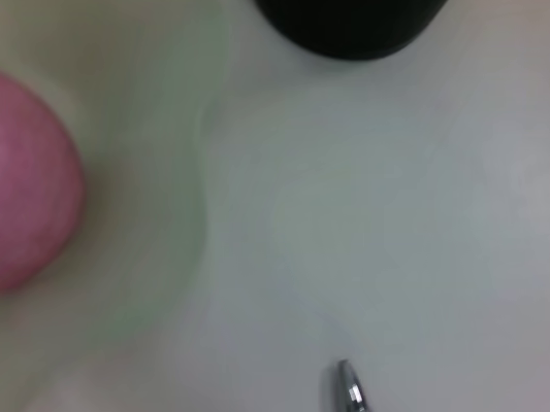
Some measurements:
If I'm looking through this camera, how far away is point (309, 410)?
Approximately 20 centimeters
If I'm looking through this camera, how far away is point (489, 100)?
Approximately 25 centimeters
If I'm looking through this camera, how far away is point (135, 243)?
Approximately 20 centimeters
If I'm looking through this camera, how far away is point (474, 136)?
Approximately 24 centimeters
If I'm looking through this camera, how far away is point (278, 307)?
Approximately 21 centimeters
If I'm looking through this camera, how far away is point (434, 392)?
Approximately 21 centimeters
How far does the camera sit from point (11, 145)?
Approximately 16 centimeters
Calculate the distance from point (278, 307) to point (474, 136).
Approximately 10 centimeters
